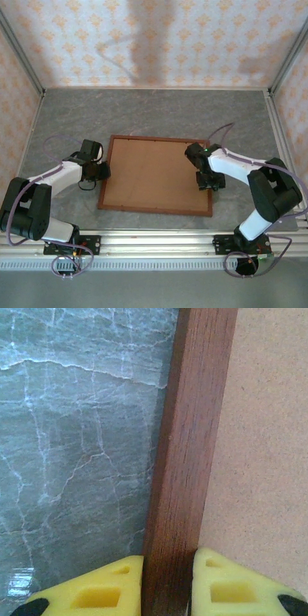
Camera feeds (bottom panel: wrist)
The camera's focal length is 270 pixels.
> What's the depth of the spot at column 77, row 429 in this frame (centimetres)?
9.0 centimetres
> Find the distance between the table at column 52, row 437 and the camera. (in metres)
0.089 metres
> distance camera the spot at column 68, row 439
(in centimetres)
9.0 centimetres
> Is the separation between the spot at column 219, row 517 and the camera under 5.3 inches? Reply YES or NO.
YES
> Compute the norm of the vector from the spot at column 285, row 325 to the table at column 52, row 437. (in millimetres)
93 millimetres
